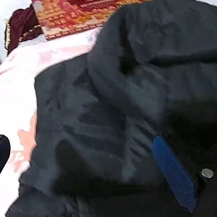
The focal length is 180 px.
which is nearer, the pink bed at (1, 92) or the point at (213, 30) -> The point at (213, 30) is closer.
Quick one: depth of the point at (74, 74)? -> It's 0.203 m away.
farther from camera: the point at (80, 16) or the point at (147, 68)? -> The point at (80, 16) lies farther out.
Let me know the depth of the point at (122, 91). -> About 0.157 m from the camera.
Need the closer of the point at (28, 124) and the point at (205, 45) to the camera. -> The point at (205, 45), it seems.
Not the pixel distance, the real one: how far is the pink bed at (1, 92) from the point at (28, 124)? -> Just about 0.139 m.
